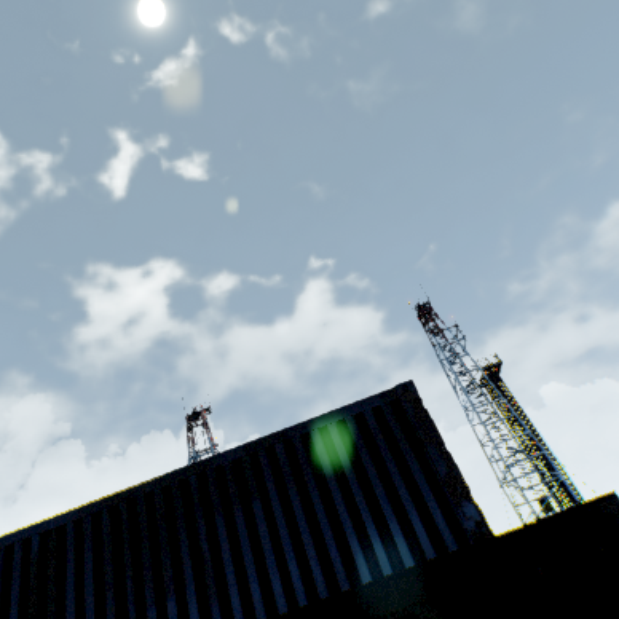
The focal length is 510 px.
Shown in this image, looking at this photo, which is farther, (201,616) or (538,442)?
(538,442)

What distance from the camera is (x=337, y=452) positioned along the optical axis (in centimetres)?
808

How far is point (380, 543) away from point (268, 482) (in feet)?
5.80

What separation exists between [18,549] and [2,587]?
522 mm

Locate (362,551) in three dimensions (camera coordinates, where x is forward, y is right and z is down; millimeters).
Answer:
(7283, 664, 3306)

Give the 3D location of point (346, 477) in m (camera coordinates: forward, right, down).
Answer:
(7.85, 0.50, 2.55)

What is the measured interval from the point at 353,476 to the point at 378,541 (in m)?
0.90

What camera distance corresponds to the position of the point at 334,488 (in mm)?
7783

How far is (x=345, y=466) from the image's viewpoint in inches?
312

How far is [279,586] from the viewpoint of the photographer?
7.20 m

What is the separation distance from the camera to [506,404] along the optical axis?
5474cm

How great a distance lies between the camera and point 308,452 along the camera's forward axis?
26.8 ft

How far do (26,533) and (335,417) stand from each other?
5320 millimetres

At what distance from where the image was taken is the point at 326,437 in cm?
824

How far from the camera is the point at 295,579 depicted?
7.21 meters

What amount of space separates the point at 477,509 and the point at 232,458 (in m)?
3.57

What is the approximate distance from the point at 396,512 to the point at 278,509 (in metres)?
1.67

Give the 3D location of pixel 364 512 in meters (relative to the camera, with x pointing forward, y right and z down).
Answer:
(7.54, 0.72, 2.91)

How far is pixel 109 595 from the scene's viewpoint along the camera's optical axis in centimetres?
745

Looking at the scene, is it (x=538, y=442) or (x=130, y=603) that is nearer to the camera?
(x=130, y=603)
